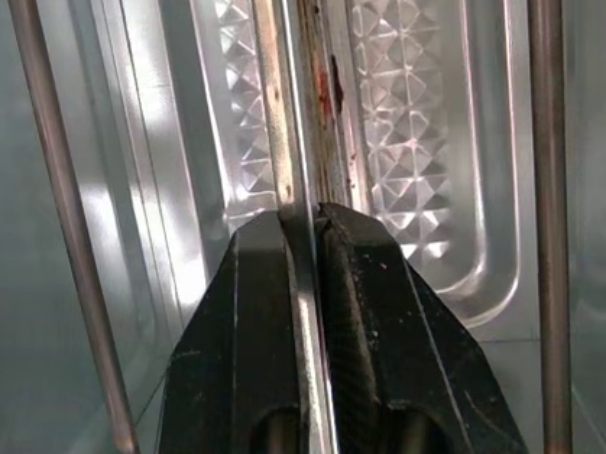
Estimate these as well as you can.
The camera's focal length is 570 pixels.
How far back from the lens is the silver sausage tray at x=394, y=93?
Answer: approx. 23.6 cm
Find the distance between pixel x=540, y=2 and the camera.
Answer: approx. 9.8 cm
the depth at pixel x=417, y=339?
Answer: approx. 6.7 cm
Along the viewing direction, how far away is pixel x=275, y=308?
Answer: approx. 6.8 cm
how far apart the silver sausage tray at x=394, y=93 and pixel x=275, y=308
Answer: approx. 18.4 cm
What is the depth value of pixel x=431, y=344?
Answer: approx. 6.7 cm
From the camera, how far is pixel x=311, y=260?
Answer: approx. 9.0 cm
Next, the distance between pixel x=311, y=260 and pixel x=417, y=339.
Answer: approx. 2.7 cm
